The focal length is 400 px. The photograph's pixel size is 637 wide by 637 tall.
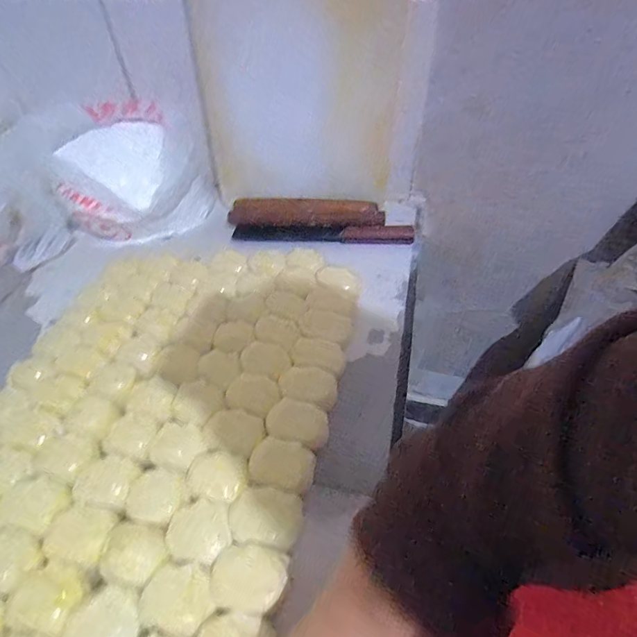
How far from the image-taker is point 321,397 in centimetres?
43.9

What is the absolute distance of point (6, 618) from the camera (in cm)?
31.9

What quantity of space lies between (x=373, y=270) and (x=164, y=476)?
0.399 m

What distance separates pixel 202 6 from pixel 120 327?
0.471 metres

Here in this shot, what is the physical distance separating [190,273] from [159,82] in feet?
1.149

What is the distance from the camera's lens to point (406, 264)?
0.633 metres

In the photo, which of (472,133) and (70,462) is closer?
(70,462)

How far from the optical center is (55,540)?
355mm

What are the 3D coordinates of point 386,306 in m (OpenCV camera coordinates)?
(0.096, -0.017, 0.567)

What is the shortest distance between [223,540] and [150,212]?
1.634 ft

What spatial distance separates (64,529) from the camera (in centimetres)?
36.1

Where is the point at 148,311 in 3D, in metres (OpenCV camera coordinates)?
(-0.226, -0.009, 0.532)

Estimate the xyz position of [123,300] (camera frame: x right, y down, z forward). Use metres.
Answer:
(-0.267, -0.024, 0.545)

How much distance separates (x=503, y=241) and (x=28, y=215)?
0.858 m

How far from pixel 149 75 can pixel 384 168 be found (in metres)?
0.424

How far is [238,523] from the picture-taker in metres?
0.362

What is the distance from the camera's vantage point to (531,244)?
782mm

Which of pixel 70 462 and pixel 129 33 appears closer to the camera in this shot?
pixel 70 462

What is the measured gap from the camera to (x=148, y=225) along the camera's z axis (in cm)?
65.3

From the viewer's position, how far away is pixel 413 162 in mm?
675

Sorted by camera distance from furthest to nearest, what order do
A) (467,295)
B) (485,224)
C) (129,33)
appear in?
(467,295) > (485,224) > (129,33)

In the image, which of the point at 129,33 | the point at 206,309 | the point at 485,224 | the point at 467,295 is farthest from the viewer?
the point at 467,295

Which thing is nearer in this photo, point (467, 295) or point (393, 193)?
point (393, 193)
